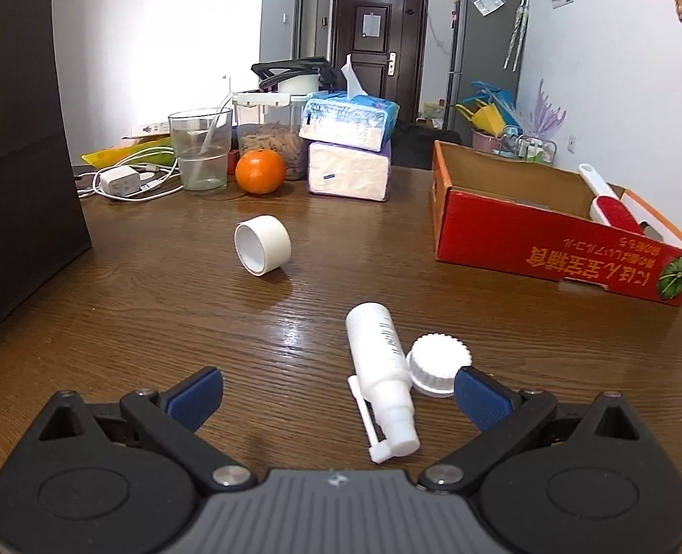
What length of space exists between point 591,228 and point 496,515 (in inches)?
12.46

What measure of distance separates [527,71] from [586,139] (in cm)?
124.1

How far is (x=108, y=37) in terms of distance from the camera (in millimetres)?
2215

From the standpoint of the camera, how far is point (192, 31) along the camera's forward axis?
2167 millimetres

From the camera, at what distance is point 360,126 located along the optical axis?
1.330 feet

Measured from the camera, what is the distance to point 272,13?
7.499 ft

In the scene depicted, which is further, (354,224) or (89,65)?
(89,65)

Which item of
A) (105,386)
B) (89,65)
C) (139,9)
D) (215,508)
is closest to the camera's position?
(215,508)

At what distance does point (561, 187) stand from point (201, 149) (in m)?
0.511

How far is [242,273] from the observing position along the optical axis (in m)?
0.298

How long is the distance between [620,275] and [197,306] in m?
0.396

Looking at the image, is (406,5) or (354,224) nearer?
(354,224)

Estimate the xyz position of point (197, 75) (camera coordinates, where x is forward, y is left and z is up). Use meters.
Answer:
(2.369, 1.114, 1.573)

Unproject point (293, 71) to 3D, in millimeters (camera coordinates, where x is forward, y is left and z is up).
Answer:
(442, 65, 283)

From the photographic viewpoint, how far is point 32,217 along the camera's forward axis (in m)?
0.238

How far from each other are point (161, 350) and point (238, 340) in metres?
0.053

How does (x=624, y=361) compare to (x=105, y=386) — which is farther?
(x=624, y=361)

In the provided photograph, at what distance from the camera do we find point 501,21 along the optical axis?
2166mm

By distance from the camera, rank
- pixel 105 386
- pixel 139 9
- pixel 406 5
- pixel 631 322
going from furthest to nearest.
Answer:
1. pixel 406 5
2. pixel 139 9
3. pixel 631 322
4. pixel 105 386

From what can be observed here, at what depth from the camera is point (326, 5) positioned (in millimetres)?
3534

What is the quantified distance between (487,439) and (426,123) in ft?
14.842

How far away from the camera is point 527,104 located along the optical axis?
2230 mm

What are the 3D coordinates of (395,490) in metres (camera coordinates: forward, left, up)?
(0.055, -0.009, -0.037)
